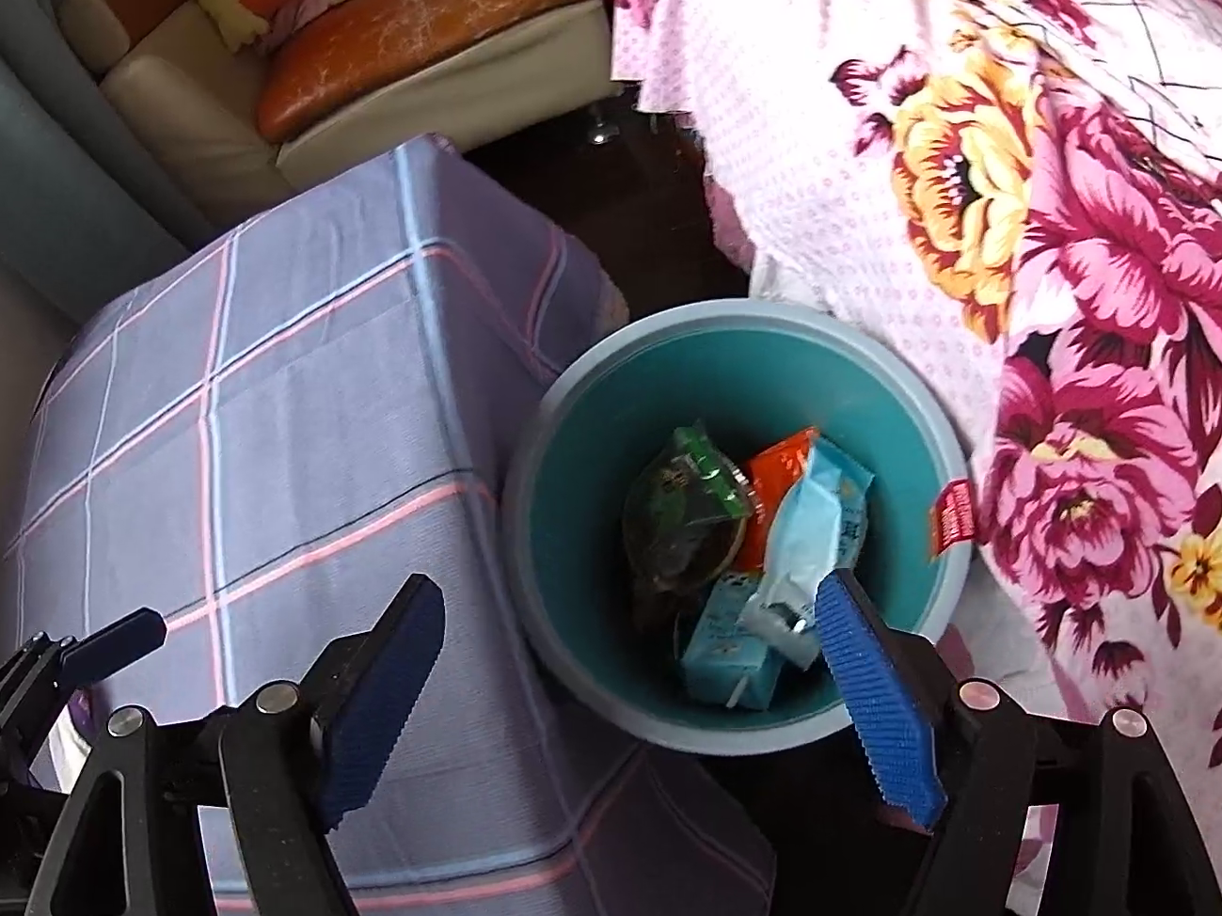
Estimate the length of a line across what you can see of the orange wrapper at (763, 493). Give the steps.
Actual span: about 9.3 cm
Endpoints: (733, 567), (788, 437)
Span in the image = sqrt((788 - 733)^2 + (567 - 437)^2) = 141 px
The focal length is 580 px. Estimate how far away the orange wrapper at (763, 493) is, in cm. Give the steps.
Distance = focal length * actual span / span in the image = 580 * 9.3 / 141 = 38.3 cm
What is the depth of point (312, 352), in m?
0.30
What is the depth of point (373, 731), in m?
0.08
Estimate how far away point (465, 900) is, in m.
0.16
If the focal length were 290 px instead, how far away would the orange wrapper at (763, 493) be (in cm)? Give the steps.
Distance = focal length * actual span / span in the image = 290 * 9.3 / 141 = 19.1 cm
